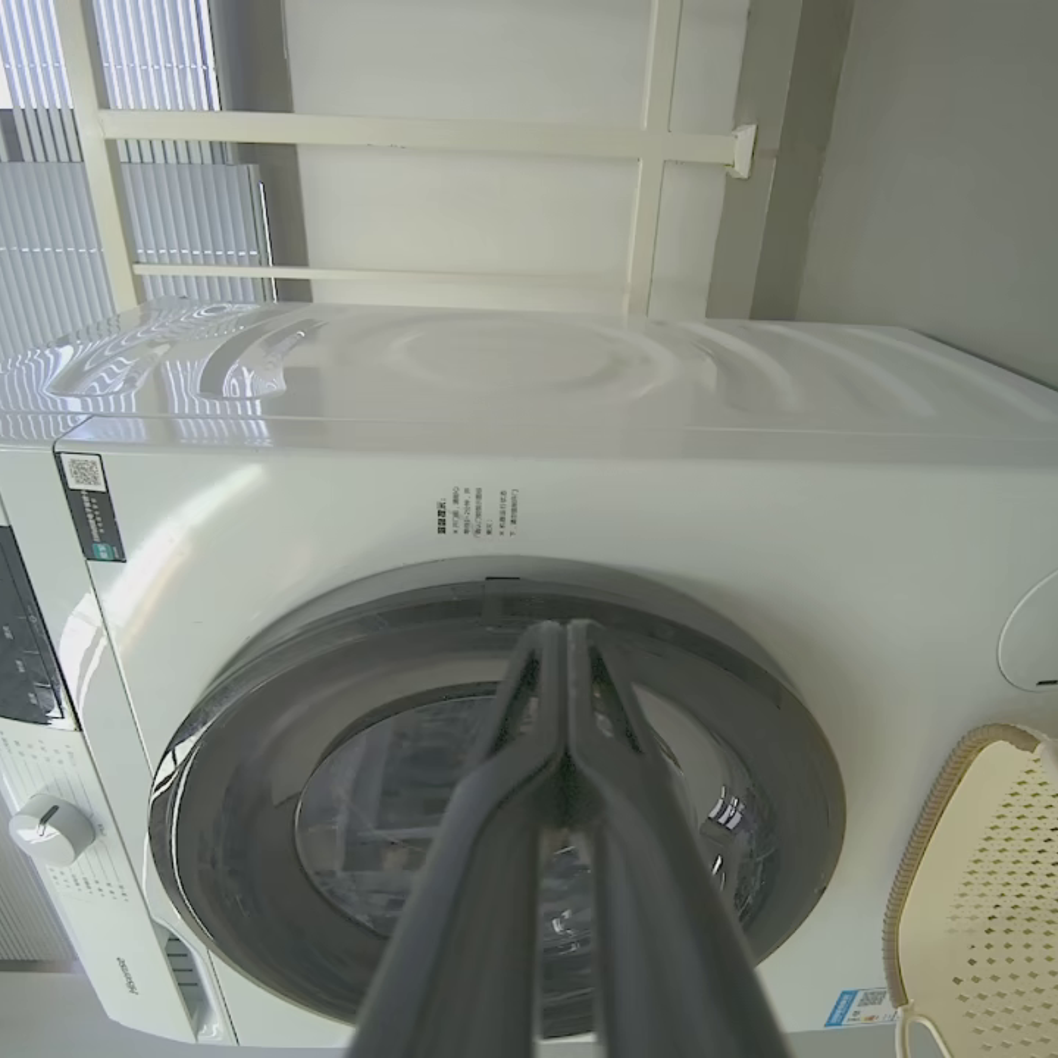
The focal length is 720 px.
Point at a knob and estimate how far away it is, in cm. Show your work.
Pixel: (49, 833)
Opposite edges: (28, 801), (77, 856)
Apparent size = sqrt((77 - 28)^2 + (856 - 801)^2) = 74 px
Real size: about 5.0 cm
Distance = focal length * real size / apparent size = 720 * 5.0 / 74 = 48.6 cm
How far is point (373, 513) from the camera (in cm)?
38.6
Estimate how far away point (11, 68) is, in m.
0.985
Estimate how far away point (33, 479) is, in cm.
37.2
